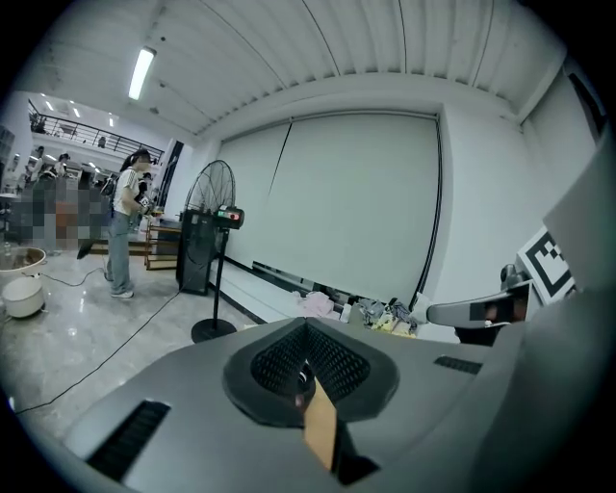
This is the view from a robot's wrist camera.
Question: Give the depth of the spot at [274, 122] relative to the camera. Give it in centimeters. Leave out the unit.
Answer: 165.7

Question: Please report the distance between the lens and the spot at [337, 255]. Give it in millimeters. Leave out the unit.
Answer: 1290

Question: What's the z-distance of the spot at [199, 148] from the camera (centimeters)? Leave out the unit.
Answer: 238.9

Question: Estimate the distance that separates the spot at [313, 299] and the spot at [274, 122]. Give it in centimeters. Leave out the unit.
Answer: 236.2

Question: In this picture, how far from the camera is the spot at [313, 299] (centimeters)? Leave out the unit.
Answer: 128.6

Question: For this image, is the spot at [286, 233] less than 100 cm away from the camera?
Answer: no

